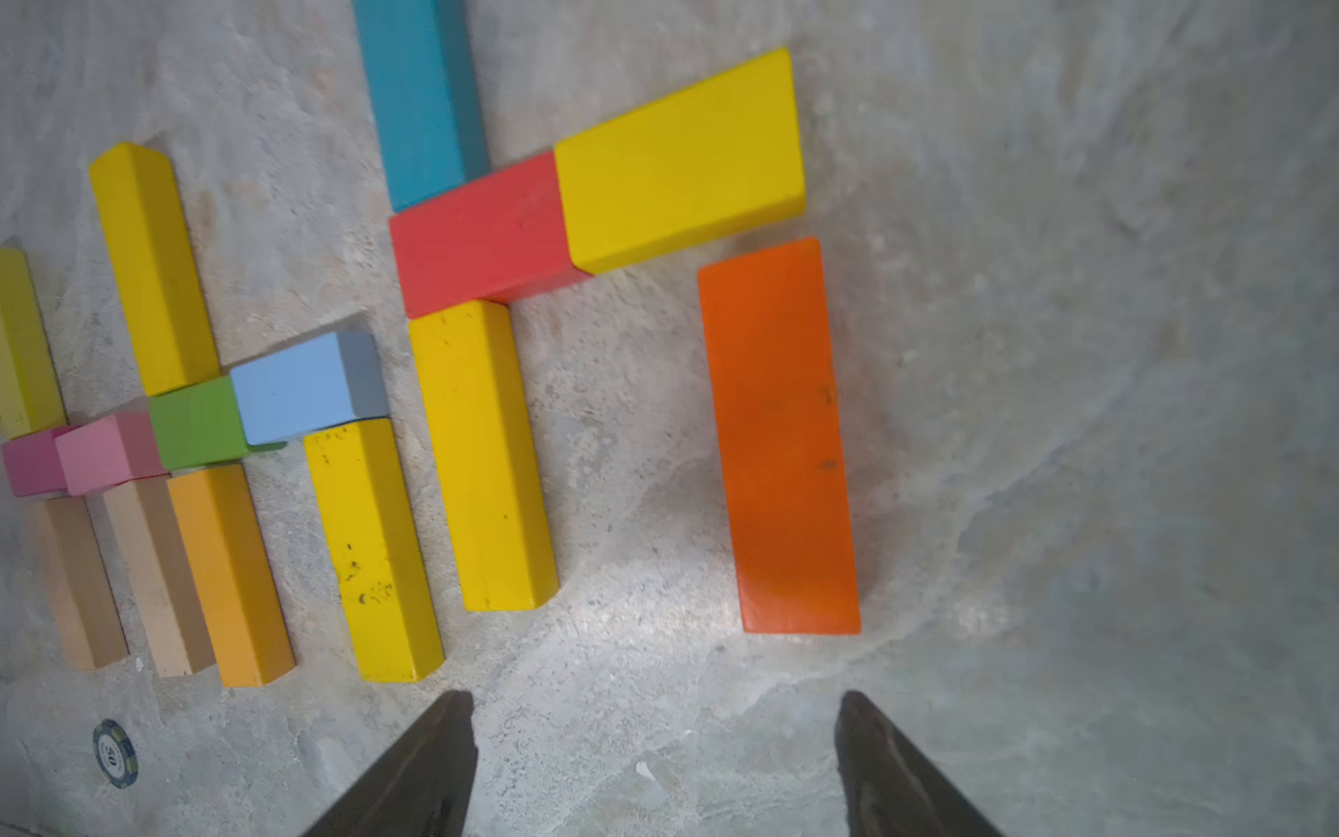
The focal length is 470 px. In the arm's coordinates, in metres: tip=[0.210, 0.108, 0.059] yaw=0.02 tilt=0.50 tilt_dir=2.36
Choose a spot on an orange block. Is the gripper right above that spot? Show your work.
Orange block: at (780, 434)
Going straight down, the gripper lands at: (712, 603)
Offset right in the image ≈ 0.020 m
Offset up in the image ≈ 0.050 m
Image right, in the arm's axes = (cos(yaw), sin(yaw)) = (cos(0.02), sin(0.02)) = (1.000, 0.020)
Image up, in the arm's axes = (-sin(yaw), cos(yaw)) = (-0.020, 1.000)
Move = offset right × image right + offset up × image up = 0.020 × (1.000, 0.020) + 0.050 × (-0.020, 1.000) = (0.019, 0.050) m
Goal = tip + move = (0.210, 0.108) + (0.019, 0.050) = (0.229, 0.158) m
Distance to move = √(0.019² + 0.050²) = 0.053 m
Lined up (within 0.02 m)? 0.053 ≥ 0.02, so no
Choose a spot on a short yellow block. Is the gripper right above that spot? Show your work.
Short yellow block: at (681, 160)
Going straight down, the gripper lands at: (712, 603)
Offset right in the image ≈ -0.006 m
Offset up in the image ≈ 0.113 m
Image right, in the arm's axes = (cos(yaw), sin(yaw)) = (cos(0.02), sin(0.02)) = (1.000, 0.020)
Image up, in the arm's axes = (-sin(yaw), cos(yaw)) = (-0.020, 1.000)
Move = offset right × image right + offset up × image up = -0.006 × (1.000, 0.020) + 0.113 × (-0.020, 1.000) = (-0.008, 0.113) m
Goal = tip + move = (0.210, 0.108) + (-0.008, 0.113) = (0.202, 0.221) m
Distance to move = √((-0.008)² + 0.113²) = 0.113 m
Lined up (within 0.02 m)? 0.113 ≥ 0.02, so no
